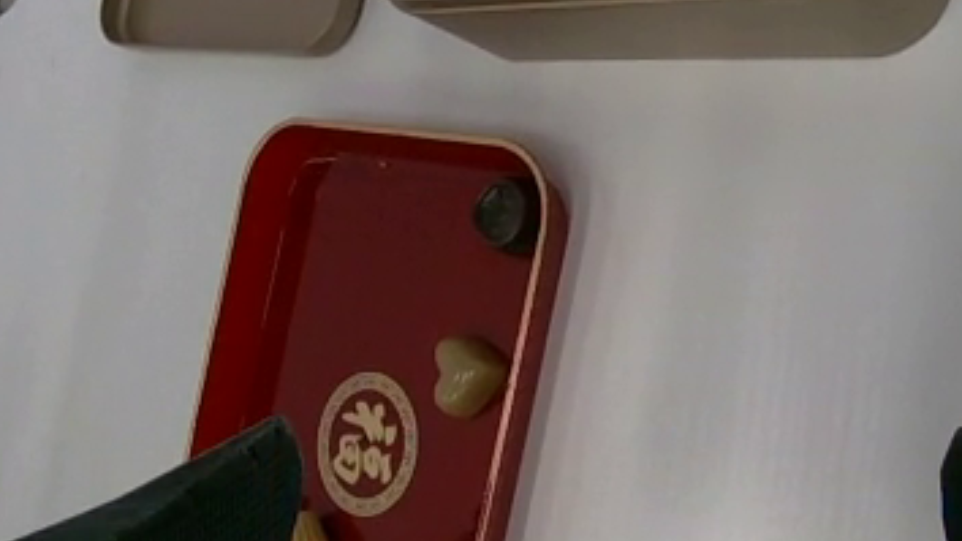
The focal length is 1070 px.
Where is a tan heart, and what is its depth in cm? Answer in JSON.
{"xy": [474, 371], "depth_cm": 36.9}
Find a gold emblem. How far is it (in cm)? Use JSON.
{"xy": [370, 439], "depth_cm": 40.8}
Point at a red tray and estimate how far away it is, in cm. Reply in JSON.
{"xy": [357, 262], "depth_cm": 42.5}
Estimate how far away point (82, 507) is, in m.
0.517
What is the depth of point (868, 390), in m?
0.302
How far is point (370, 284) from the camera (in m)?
0.419
